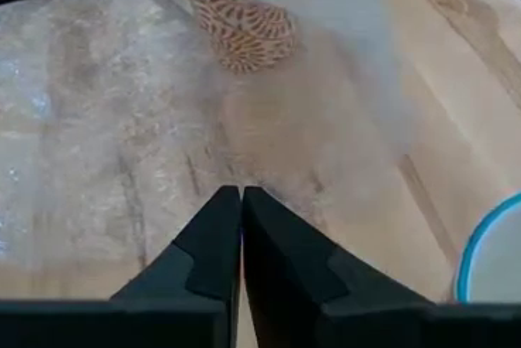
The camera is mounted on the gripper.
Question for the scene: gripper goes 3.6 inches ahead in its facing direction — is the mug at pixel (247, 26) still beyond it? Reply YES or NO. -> YES
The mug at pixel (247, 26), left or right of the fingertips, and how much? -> 0.8 inches to the right
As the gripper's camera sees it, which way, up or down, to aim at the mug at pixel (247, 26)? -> up
